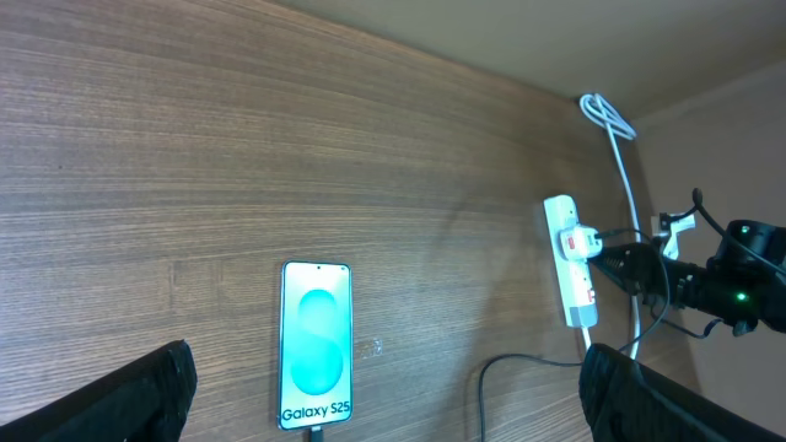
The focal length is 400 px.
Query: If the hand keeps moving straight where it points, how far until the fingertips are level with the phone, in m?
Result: 0.207
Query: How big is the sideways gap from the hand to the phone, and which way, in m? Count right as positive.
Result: -0.072
